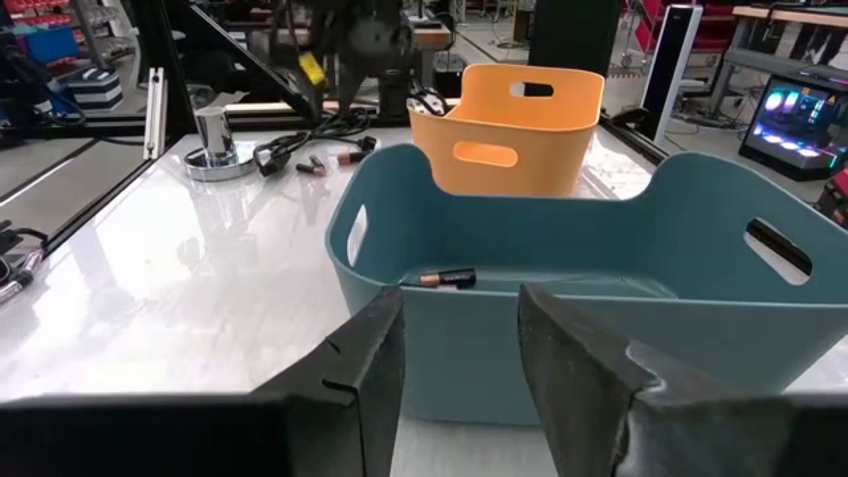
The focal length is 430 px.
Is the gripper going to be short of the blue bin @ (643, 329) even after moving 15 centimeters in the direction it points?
No
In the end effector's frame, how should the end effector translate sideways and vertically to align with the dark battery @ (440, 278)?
Right: 0.2 centimeters / down: 10.5 centimeters
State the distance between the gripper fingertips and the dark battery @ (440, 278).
Approximately 25.6 centimeters
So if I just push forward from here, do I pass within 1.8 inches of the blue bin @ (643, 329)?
No
